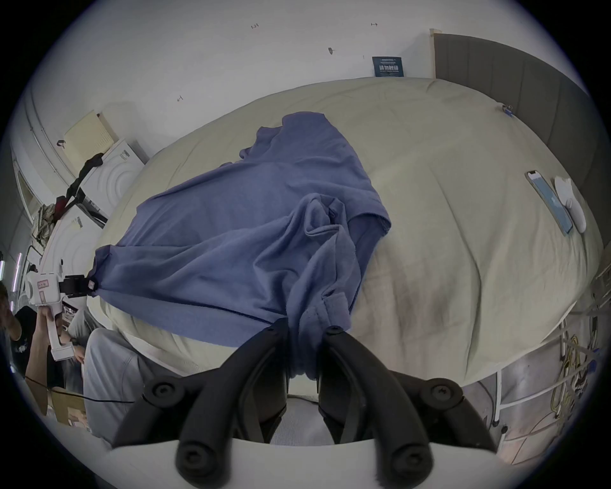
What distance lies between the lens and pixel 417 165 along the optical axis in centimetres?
20.7

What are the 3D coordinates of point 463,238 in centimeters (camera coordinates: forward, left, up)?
(14.3, -16.7, 0.7)

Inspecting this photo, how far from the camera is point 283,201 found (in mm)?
219

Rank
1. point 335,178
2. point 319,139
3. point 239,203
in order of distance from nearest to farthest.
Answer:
1. point 335,178
2. point 239,203
3. point 319,139

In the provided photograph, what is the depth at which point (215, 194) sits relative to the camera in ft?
0.883

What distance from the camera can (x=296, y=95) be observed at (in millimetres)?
573

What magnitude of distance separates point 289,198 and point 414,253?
0.505 ft

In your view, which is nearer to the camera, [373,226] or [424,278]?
[424,278]

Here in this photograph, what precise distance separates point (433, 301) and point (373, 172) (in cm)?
17.5

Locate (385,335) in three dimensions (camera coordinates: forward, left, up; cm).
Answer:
(12.9, -6.6, -7.5)

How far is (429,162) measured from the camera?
0.204 meters

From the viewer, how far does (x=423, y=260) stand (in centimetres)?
14.9

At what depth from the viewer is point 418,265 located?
0.485 feet

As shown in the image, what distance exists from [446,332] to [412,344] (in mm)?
33

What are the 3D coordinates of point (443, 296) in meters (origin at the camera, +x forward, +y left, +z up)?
(0.127, -0.123, -0.046)

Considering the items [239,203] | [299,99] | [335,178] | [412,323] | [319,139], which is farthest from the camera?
[299,99]

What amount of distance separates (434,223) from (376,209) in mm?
68

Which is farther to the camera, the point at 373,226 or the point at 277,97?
the point at 277,97

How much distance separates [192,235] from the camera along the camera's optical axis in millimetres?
234

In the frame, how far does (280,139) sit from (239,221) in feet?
0.623

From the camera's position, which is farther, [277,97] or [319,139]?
[277,97]

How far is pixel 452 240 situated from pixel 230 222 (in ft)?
0.875

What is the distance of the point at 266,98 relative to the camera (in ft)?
2.417
